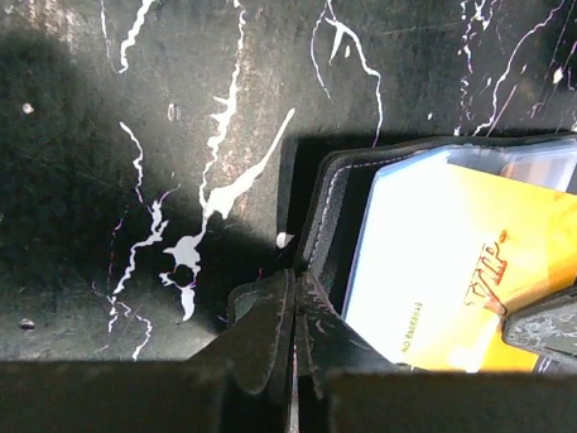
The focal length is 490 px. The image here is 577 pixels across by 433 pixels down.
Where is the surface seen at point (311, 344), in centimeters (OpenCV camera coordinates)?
(0.4, 2.3, 8.8)

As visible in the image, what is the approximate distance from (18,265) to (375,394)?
0.10m

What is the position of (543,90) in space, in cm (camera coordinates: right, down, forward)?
(10.2, -5.1, 19.3)

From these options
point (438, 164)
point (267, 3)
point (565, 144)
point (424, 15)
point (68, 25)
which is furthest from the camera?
point (565, 144)

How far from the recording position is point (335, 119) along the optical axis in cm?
13.8

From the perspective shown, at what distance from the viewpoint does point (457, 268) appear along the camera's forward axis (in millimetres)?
179

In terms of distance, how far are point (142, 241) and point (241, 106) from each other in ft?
0.13

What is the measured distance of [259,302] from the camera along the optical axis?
0.11 m

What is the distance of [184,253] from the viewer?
128 millimetres

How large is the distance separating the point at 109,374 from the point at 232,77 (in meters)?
0.09

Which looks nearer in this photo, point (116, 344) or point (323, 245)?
point (116, 344)

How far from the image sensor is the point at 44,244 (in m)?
0.11

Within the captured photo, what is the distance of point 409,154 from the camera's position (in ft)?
0.51

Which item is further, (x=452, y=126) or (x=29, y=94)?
(x=452, y=126)

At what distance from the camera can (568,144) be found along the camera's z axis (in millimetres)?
210

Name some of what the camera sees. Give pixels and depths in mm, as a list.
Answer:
- credit cards (487, 288): 178 mm

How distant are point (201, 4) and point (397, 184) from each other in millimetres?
83

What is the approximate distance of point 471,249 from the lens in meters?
0.18
